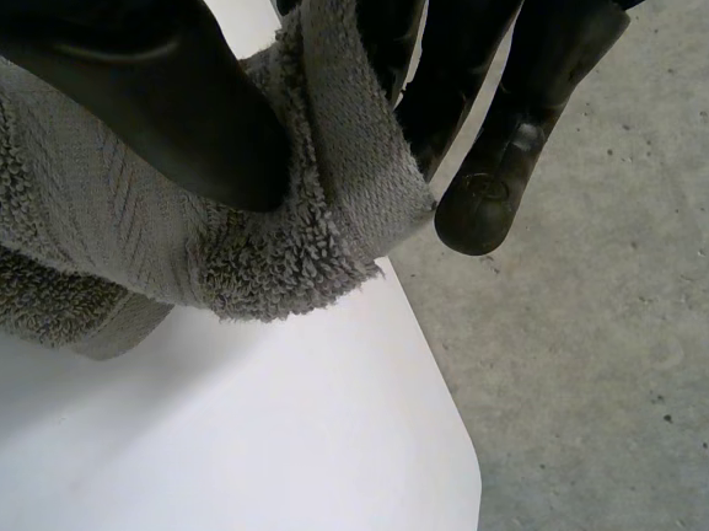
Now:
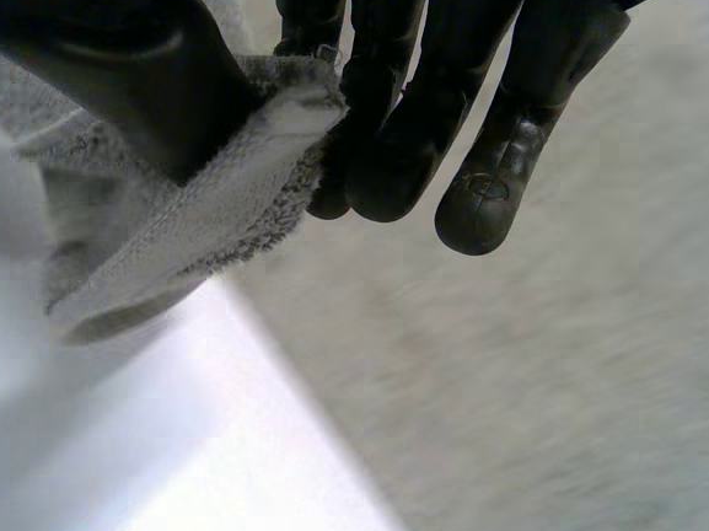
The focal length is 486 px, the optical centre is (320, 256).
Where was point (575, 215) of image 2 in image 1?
out of view
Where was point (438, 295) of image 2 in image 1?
[569, 178]
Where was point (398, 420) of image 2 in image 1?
[489, 309]
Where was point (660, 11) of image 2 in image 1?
out of view
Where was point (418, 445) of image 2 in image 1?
[505, 339]
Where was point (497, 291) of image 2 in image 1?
[643, 183]
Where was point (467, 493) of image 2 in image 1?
[547, 399]
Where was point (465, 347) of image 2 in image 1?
[586, 241]
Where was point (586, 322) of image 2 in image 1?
out of view
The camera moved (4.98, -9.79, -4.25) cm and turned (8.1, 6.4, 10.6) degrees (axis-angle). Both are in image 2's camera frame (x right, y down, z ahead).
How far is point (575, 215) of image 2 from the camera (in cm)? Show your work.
Match in image 1: out of view, so can't triangulate
Estimated depth ~ 54.5 cm
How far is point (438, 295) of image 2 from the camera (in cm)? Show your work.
Match in image 1: (569, 178)
Lens distortion: small
Without the rotation = (569, 178) rotated by (-8.1, -6.4, -10.6) degrees = (489, 212)
Shift in y = 212 - 295 = -83 px
Pixels from centre = 212 - 256 = -44 px
Depth = (focal length * move down - pixels from centre * move ahead) / shift = (486 * (-9.79) - (-44) * (-4.25)) / (-83) = (-4757.94 - 187) / (-83) = -4944.94 / (-83) = 59.6 cm
